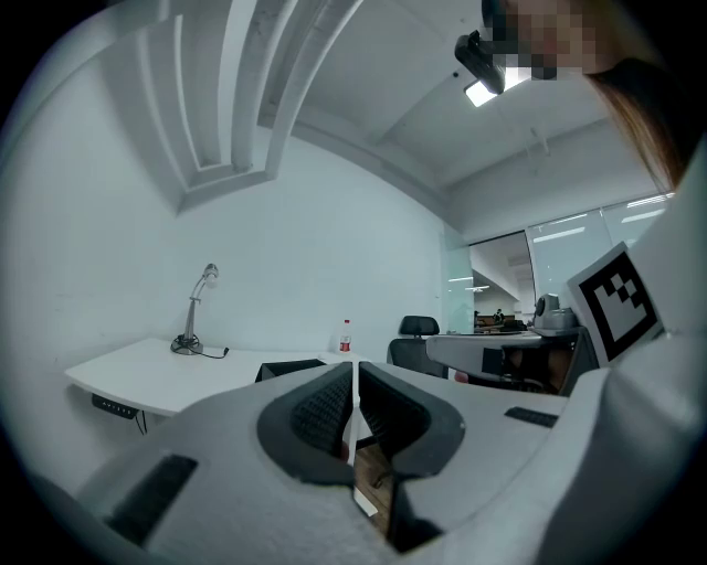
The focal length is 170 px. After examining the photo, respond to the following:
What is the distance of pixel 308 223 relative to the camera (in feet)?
3.62

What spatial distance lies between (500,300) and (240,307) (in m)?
6.83

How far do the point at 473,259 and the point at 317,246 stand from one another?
326.5cm

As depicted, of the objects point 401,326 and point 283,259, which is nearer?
point 283,259

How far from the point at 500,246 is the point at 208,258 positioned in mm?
5776

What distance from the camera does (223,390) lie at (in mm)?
375

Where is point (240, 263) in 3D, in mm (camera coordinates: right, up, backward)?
(-659, 107, -850)

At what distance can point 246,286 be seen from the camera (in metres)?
0.86

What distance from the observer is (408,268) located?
1.58m

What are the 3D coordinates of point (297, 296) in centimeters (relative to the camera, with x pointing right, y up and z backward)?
(-35.3, -9.2, -100.5)

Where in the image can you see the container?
(286,371)

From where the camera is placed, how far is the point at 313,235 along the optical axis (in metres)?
1.11

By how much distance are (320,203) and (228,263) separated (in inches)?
29.97

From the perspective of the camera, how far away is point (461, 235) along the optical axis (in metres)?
2.38

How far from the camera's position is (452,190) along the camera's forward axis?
106.02 inches

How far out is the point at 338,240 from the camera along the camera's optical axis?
1.21 meters

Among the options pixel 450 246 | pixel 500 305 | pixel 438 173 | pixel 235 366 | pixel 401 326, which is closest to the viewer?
pixel 235 366

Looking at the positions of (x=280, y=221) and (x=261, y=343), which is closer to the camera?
(x=261, y=343)
